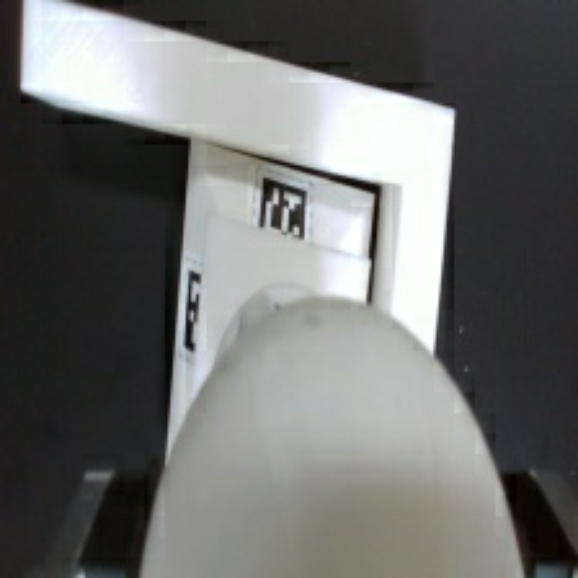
- How far is point (x=65, y=29) from where the picture was taken?
A. 255 millimeters
B. 151 millimeters
- B. 151 millimeters
- Point (x=553, y=156) to point (x=11, y=212), how far?
A. 258 millimeters
B. 173 millimeters
- A. 258 millimeters
- How much is the distance from point (x=538, y=401) to point (x=32, y=267)?
A. 465 millimeters
B. 73 millimeters
C. 250 millimeters
D. 135 millimeters
- C. 250 millimeters
- Camera-to-point (x=538, y=401) range?
A. 98 millimeters
B. 213 millimeters
- B. 213 millimeters
- Estimate the distance from the camera to point (x=181, y=140).
A. 188 millimeters
B. 352 millimeters
- A. 188 millimeters
- depth from camera for point (x=553, y=156)
A. 205 millimeters
B. 119 millimeters
- A. 205 millimeters
- Determine the distance from point (x=331, y=42) to point (x=65, y=29).
A. 52 millimeters
B. 110 millimeters
- B. 110 millimeters
